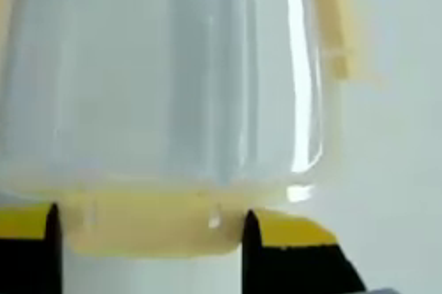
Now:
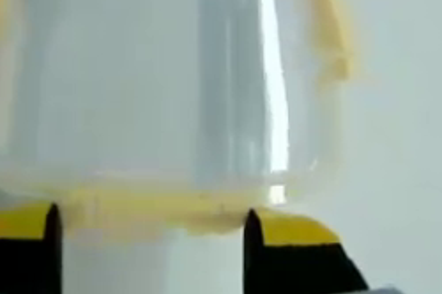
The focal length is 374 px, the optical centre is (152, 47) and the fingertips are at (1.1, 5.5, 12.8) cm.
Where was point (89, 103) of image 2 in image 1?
[91, 96]
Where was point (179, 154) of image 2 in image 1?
[177, 149]
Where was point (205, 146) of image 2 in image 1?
[203, 146]
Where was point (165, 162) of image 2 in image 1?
[162, 162]
